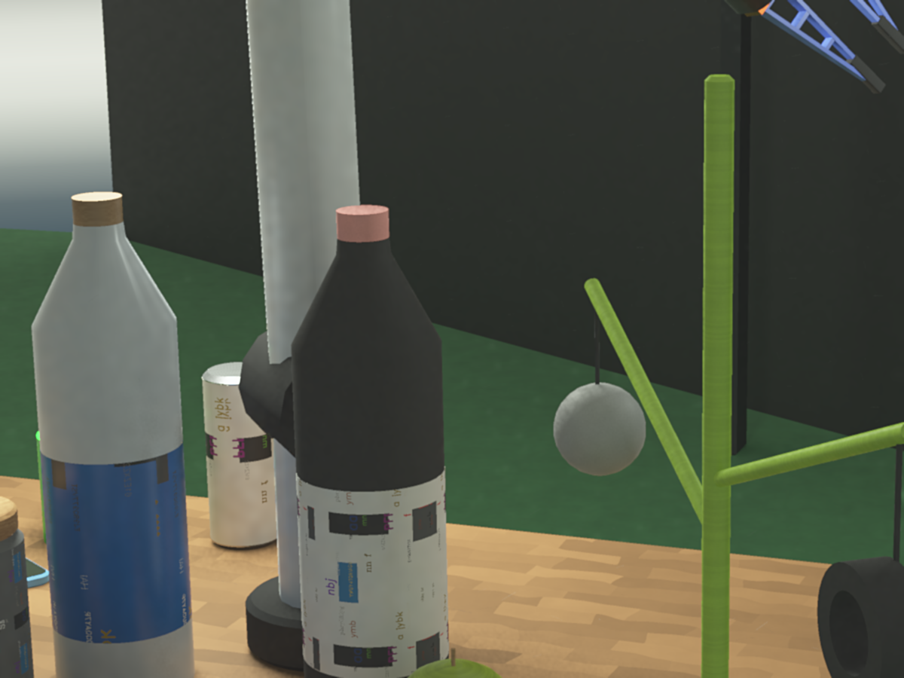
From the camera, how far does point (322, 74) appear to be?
4.287ft

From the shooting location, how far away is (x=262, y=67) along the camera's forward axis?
1311mm

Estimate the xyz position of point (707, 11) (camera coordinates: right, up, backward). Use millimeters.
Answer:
(521, 669, -4399)

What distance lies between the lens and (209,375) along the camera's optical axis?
158.9 cm

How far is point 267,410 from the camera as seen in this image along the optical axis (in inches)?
53.30

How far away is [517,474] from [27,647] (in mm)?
2801

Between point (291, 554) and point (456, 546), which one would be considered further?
point (456, 546)

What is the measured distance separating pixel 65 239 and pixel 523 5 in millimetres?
2165

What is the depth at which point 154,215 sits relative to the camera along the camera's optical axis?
6.32 metres

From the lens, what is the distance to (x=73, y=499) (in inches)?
51.43

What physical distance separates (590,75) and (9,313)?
1735 mm

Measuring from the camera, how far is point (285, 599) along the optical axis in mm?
1399

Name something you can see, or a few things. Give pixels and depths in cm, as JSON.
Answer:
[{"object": "can", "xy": [236, 466], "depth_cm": 159.1}, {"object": "ball", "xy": [600, 429], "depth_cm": 109.9}]

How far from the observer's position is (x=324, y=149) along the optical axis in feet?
4.32

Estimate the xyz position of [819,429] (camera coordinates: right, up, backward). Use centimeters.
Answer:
(73.9, -18.3, -432.9)

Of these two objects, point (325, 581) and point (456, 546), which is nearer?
point (325, 581)

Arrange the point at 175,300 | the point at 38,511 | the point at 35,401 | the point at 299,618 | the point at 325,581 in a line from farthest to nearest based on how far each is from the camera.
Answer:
the point at 175,300, the point at 35,401, the point at 38,511, the point at 299,618, the point at 325,581

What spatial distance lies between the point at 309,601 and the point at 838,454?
50.5cm
